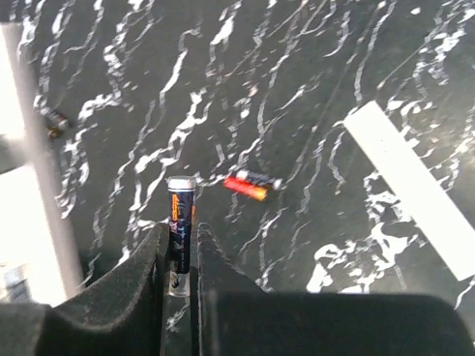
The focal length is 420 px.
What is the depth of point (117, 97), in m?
0.48
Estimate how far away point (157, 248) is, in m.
0.12
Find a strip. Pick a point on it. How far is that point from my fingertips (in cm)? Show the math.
Where the fingertips would meet: at (180, 232), depth ≈ 14.9 cm
Strip: at (468, 257), depth ≈ 31.0 cm
Forward = object depth − fingertip depth = 31.0 − 14.9 = 16.1 cm
Right of the fingertips ≈ 20.6 cm
Down from the fingertips ≈ 3.9 cm
Distance = √(forward² + right² + down²) = √(16.1² + 20.6² + 3.9²) = 26.4 cm
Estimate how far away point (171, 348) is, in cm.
44.4
